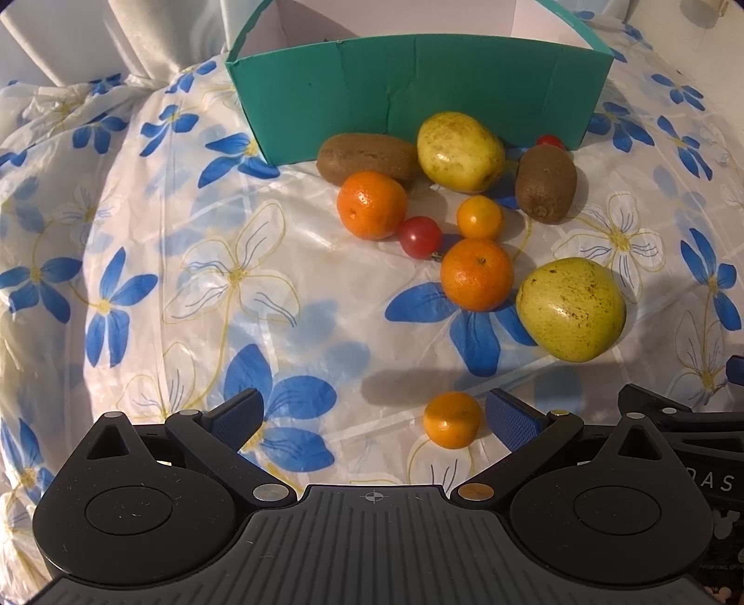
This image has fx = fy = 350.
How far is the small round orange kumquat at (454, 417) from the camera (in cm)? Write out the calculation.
Real span: about 3.1 cm
Edges: (437, 445), (469, 394)
Apparent span = sqrt((469 - 437)^2 + (445 - 394)^2) = 60 px
Distance = focal length * real span / apparent span = 350 * 3.1 / 60 = 18.1 cm
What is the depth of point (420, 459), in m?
0.182
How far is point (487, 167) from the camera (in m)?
0.201
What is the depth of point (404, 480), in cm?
17.8
